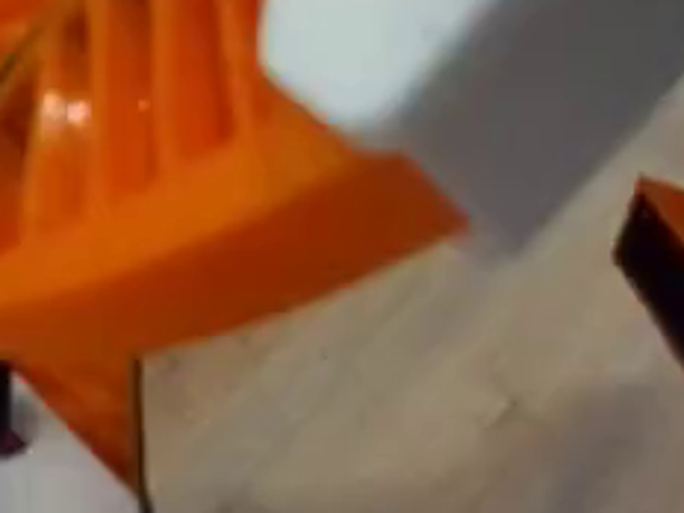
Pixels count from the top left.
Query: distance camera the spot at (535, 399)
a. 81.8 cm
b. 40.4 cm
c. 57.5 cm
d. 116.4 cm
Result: b.
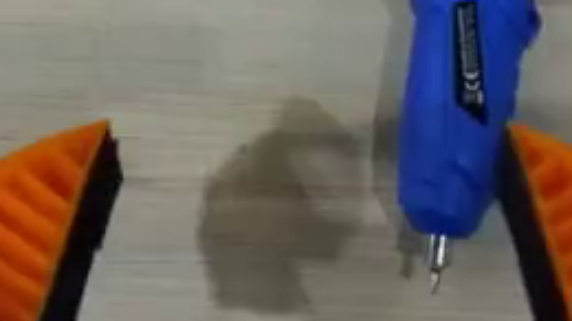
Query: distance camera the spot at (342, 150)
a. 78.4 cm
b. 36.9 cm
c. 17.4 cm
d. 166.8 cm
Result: b.
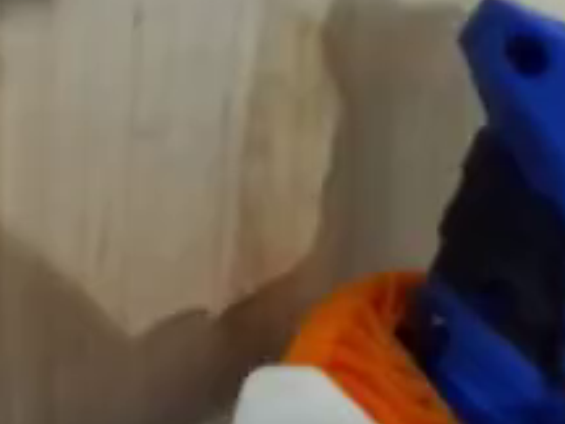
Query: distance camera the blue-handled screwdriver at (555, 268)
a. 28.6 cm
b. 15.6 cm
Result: b.
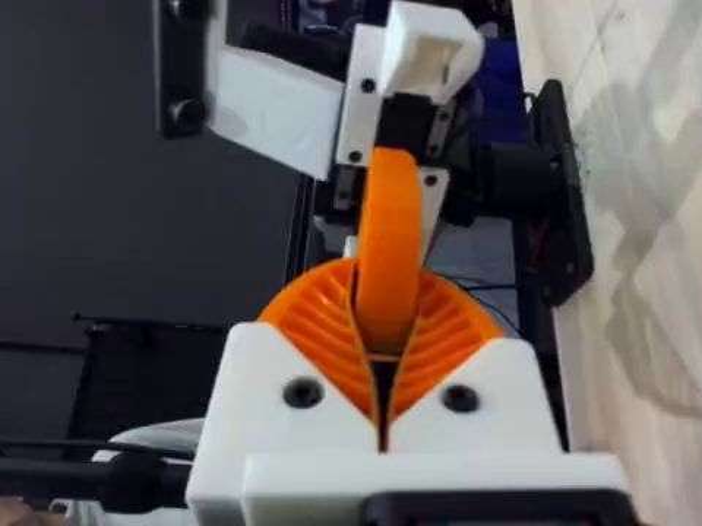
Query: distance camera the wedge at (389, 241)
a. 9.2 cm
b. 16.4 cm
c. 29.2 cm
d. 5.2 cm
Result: b.
